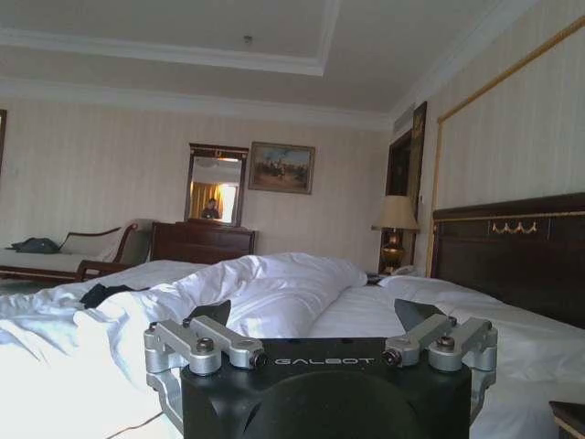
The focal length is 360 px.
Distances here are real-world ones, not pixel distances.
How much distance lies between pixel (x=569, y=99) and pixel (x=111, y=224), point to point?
4.58 meters
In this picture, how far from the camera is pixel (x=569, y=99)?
1.62 meters
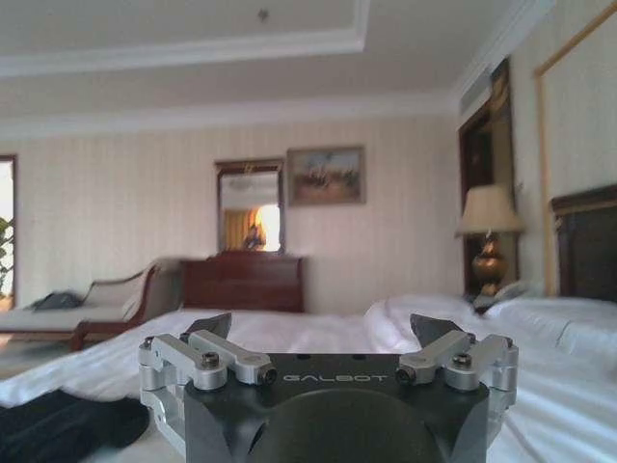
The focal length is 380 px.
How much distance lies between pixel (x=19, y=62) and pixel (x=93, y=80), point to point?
0.56 meters
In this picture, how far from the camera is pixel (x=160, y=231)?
4.04 meters
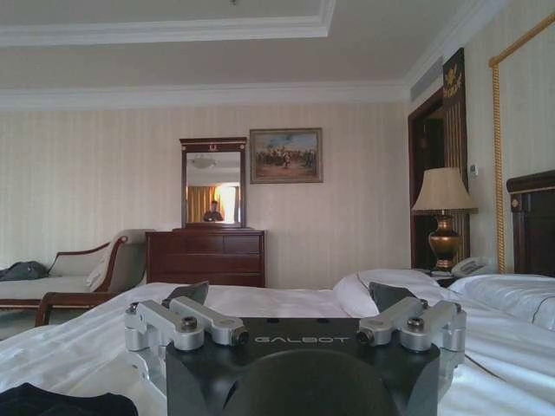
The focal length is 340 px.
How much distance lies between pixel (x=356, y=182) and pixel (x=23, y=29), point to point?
3.36 meters
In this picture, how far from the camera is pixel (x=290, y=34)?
2.79 meters
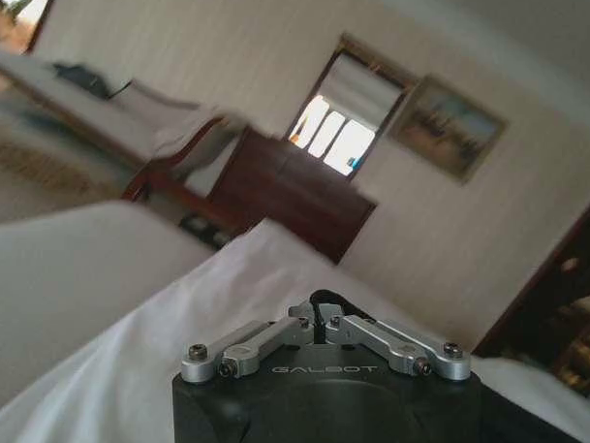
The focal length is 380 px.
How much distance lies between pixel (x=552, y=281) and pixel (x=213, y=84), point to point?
3.32 meters
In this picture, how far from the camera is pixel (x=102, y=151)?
3.18 meters
